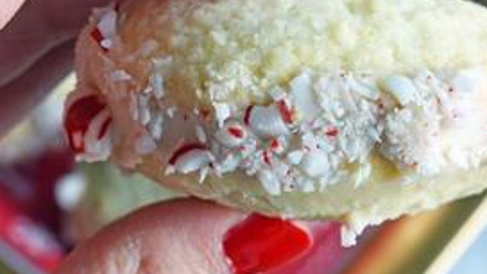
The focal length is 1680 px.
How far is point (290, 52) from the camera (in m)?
0.24
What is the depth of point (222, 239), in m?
0.27
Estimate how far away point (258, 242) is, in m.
0.27
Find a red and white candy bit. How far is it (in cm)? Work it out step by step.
Location: (88, 128)
Edges: (85, 95), (93, 160)
Apparent size = √((93 − 85)² + (160 − 95)²) = 65 px
Real size ≈ 1.0 cm
Depth = focal length × real size ÷ apparent size = 1680 × 1.0 ÷ 65 = 25.8 cm
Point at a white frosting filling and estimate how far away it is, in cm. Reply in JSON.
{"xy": [339, 128], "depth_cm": 24.3}
